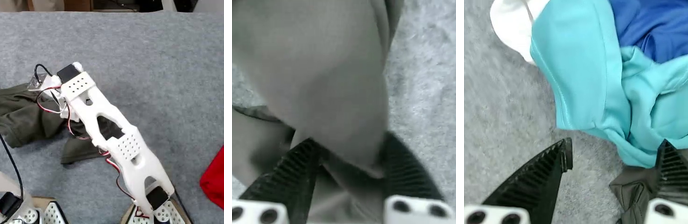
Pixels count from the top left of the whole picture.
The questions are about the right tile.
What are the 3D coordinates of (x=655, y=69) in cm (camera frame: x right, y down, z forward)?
(7.3, -3.9, 19.3)

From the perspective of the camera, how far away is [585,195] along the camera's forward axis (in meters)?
0.258

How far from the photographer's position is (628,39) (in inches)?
8.14

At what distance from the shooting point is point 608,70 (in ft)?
0.579

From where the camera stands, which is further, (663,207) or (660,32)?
(660,32)

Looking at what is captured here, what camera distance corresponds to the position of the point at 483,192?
25.6cm

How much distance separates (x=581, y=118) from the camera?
19.1 centimetres

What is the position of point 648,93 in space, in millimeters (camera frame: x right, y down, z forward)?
(65, -17, 186)

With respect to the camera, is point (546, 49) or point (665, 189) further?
point (546, 49)

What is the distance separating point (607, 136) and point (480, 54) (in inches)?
6.56

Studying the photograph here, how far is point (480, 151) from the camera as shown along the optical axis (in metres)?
0.251

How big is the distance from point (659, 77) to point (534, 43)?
12.1 centimetres

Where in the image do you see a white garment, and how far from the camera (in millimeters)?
[511, 24], 210 millimeters

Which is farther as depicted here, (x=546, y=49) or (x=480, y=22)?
(x=480, y=22)

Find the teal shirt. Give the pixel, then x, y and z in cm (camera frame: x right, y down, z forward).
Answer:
(590,79), at (1.2, -2.8, 18.1)

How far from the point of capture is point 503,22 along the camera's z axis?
208 mm

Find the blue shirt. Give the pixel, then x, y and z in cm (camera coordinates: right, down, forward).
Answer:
(660,24), at (8.4, -8.7, 20.9)

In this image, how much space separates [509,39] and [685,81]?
175 mm

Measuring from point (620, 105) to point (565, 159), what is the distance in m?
0.090

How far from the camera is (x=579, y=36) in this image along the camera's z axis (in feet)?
0.579
